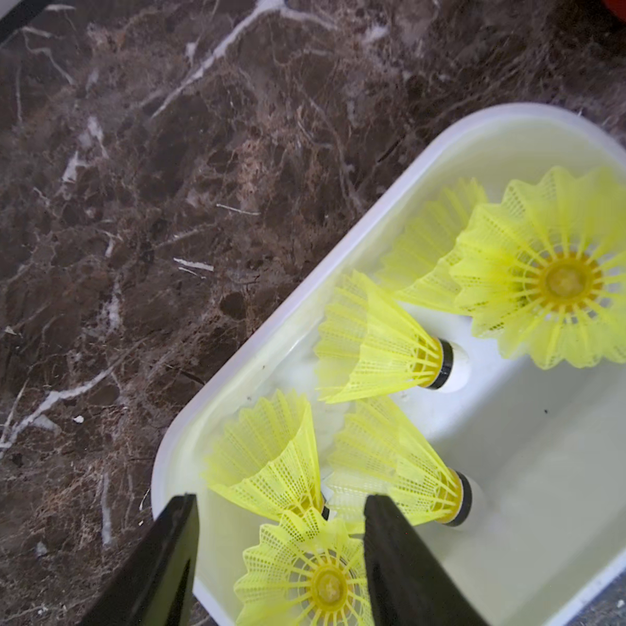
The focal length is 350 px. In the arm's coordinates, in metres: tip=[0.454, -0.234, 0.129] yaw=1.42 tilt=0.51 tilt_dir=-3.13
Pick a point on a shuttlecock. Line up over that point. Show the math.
Shuttlecock: at (574, 272)
Spot straight below the gripper: (292, 433)
Offset right in the picture ≈ 0.112 m
Offset up in the picture ≈ 0.066 m
Picture right, in the arm's axes = (cos(yaw), sin(yaw)) = (cos(1.42), sin(1.42)) = (0.150, 0.989)
Picture up, in the arm's axes = (-sin(yaw), cos(yaw)) = (-0.989, 0.150)
Move = offset right × picture right + offset up × picture up = 0.112 × (0.150, 0.989) + 0.066 × (-0.989, 0.150) = (-0.048, 0.121) m
Target = tip + move = (0.454, -0.234) + (-0.048, 0.121) = (0.406, -0.113) m
Distance to move = √((-0.048)² + 0.121²) = 0.130 m
Lined up to begin with (within 0.02 m)? 0.130 ≥ 0.02, so no
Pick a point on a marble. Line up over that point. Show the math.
Marble: at (24, 288)
Spot straight below the gripper: (292, 433)
Offset right in the picture ≈ -0.178 m
Offset up in the picture ≈ 0.070 m
Picture right, in the arm's axes = (cos(yaw), sin(yaw)) = (cos(1.42), sin(1.42)) = (0.150, 0.989)
Picture up, in the arm's axes = (-sin(yaw), cos(yaw)) = (-0.989, 0.150)
Move = offset right × picture right + offset up × picture up = -0.178 × (0.150, 0.989) + 0.070 × (-0.989, 0.150) = (-0.096, -0.166) m
Target = tip + move = (0.454, -0.234) + (-0.096, -0.166) = (0.358, -0.400) m
Distance to move = √((-0.096)² + (-0.166)²) = 0.192 m
Lined up to begin with (within 0.02 m)? 0.192 ≥ 0.02, so no
